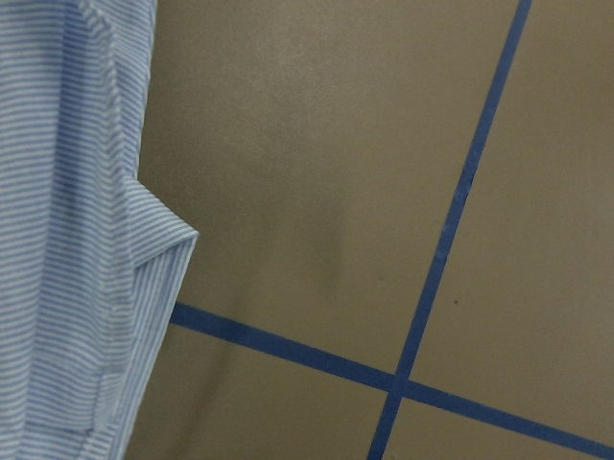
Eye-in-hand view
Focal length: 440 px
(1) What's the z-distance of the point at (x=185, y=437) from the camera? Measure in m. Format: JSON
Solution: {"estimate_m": 0.20}
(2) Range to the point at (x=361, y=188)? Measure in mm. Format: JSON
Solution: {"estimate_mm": 239}
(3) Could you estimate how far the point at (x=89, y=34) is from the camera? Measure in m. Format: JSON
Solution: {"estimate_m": 0.18}
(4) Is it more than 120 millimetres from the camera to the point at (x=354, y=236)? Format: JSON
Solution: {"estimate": true}
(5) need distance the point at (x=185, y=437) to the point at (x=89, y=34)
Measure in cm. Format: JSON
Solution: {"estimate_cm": 18}
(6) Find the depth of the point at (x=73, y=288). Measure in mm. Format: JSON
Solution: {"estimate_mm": 175}
